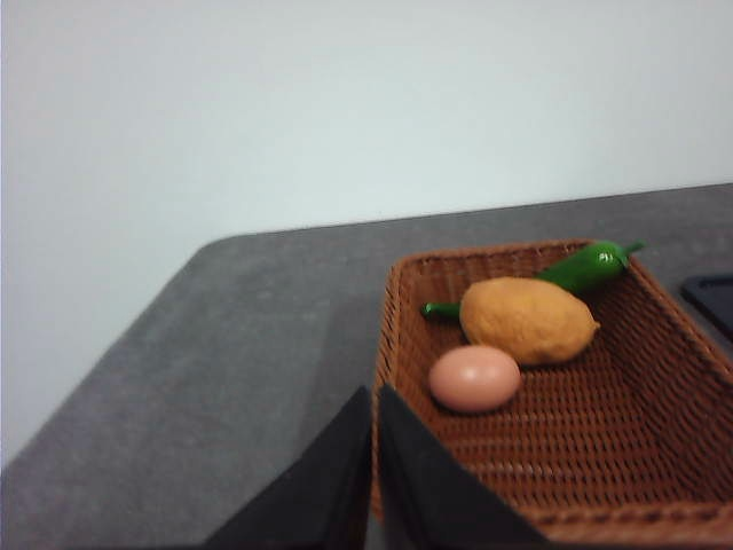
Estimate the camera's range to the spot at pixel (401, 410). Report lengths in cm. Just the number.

10.7

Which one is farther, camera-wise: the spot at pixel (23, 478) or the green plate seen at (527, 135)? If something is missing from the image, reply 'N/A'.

N/A

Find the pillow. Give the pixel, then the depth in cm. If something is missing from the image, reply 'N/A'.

N/A

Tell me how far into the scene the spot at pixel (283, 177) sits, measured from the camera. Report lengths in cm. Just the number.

72.3

